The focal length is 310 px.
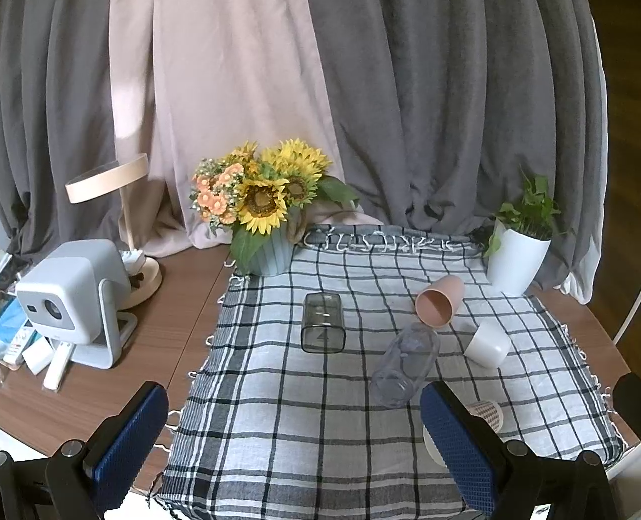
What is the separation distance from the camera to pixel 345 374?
0.43 metres

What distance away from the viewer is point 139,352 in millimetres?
446

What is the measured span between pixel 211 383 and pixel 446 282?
434mm

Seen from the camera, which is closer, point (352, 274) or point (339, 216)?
point (352, 274)

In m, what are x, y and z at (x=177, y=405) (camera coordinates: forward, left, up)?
(0.366, 0.201, -0.203)

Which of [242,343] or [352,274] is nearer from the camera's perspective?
[242,343]

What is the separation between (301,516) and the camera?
0.25 meters

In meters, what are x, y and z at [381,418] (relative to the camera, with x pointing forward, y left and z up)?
(0.363, -0.085, -0.206)

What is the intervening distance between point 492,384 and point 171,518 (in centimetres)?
49.5

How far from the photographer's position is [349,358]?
45.6cm

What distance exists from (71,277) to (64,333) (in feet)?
0.31

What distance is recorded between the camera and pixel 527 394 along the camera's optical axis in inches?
14.93

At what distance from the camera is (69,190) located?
1.365 feet

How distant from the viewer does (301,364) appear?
441 mm

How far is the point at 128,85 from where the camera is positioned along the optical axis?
50.7cm

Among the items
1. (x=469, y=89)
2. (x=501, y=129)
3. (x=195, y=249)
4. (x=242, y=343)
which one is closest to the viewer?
(x=242, y=343)

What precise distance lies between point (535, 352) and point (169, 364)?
65.0 cm

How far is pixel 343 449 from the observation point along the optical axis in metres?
0.32

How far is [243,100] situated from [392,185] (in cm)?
37.8

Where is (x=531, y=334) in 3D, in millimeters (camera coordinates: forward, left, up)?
(497, -425, -133)

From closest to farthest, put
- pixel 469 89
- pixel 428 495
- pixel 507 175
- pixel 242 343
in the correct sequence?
pixel 428 495, pixel 242 343, pixel 469 89, pixel 507 175

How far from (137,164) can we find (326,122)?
42.0cm
